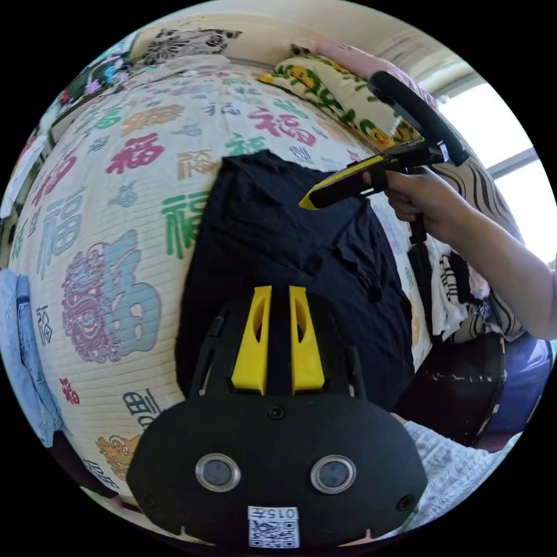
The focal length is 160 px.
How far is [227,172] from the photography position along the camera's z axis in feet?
0.696

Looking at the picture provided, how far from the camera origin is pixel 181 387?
147 mm

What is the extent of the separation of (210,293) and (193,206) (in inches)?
5.00

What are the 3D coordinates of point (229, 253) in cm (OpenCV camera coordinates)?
(-6.3, -3.9, 19.5)

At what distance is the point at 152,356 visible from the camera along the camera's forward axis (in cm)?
14.2

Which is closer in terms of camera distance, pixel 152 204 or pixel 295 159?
pixel 152 204

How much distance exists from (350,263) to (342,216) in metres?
0.100

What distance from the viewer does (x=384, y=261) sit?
0.310 meters

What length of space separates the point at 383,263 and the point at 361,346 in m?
0.183

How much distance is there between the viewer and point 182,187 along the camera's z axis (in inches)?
7.46

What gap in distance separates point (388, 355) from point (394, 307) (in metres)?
0.107

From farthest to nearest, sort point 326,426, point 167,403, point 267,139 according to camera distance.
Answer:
point 267,139
point 167,403
point 326,426

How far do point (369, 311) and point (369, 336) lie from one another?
0.047 m

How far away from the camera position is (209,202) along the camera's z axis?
7.67 inches

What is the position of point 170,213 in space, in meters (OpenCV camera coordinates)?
(-0.149, -0.097, 0.179)

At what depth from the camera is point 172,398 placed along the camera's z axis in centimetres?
13.9

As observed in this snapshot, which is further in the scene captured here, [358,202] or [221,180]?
[358,202]

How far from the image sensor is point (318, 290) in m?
0.237

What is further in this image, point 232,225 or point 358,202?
point 358,202

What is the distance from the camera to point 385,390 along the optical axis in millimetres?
262

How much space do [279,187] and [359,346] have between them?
0.994 feet

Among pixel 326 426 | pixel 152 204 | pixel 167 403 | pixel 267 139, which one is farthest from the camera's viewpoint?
pixel 267 139

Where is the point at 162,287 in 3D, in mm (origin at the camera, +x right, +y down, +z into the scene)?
(-138, 3, 162)
